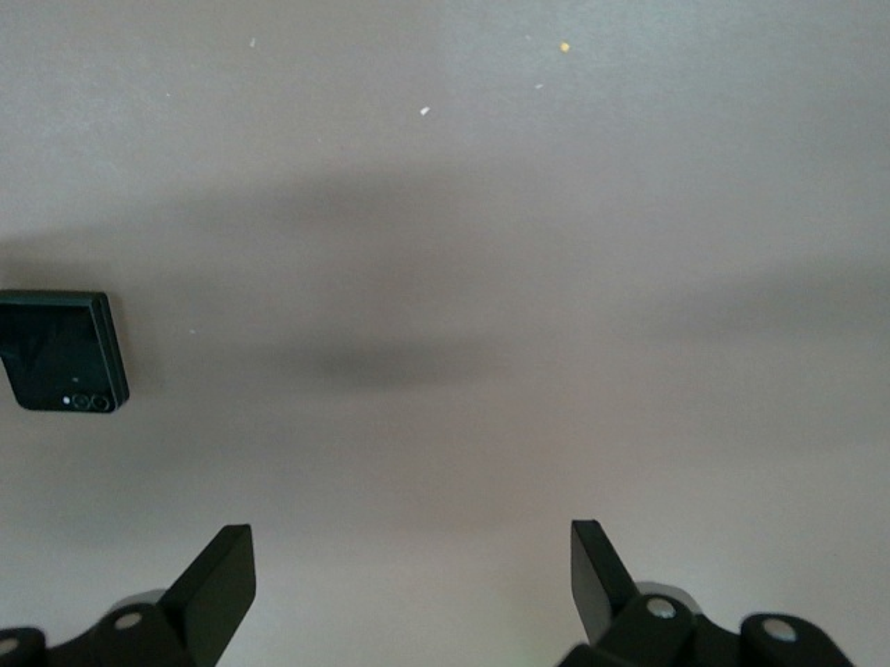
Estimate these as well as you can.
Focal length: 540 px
Q1. Distance of the small black phone from the lens (m)? Number only.
A1. 0.351

Q2. how much sideways and how much vertical for the gripper to target the small black phone
Use m. Number only. Positive means right and down.
A2. (-0.243, -0.026)

